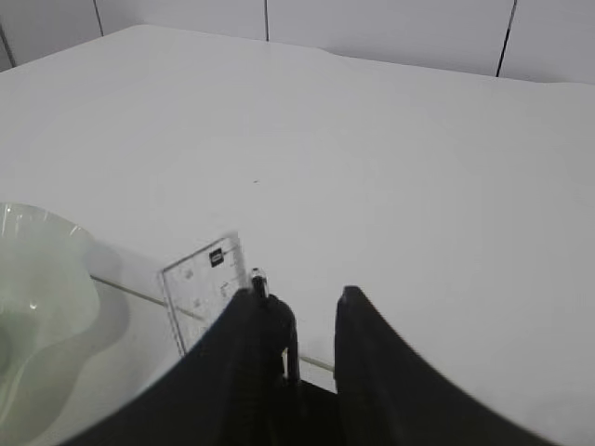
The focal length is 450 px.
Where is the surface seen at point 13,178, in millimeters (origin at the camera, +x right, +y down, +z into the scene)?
(-288, -27, 464)

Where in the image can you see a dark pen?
(259, 276)

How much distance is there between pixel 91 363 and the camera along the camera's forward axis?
0.939 ft

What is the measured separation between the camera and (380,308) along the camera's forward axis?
1.047 ft

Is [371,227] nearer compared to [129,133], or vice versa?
[371,227]

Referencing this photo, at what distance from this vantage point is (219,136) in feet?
1.76

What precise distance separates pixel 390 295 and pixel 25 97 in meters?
0.59

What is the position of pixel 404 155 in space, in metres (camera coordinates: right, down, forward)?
(0.114, -0.054, 0.494)

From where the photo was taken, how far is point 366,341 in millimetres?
88

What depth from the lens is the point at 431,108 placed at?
593 millimetres

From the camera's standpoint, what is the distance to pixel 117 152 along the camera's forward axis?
50.6 cm

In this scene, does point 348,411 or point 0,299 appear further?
point 0,299

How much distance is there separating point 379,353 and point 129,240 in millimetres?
338

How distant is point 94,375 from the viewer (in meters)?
0.28

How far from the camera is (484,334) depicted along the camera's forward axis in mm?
300

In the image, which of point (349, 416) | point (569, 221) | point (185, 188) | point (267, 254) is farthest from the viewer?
point (185, 188)

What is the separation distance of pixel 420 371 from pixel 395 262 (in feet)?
0.93

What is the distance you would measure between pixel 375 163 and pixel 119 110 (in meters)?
0.34
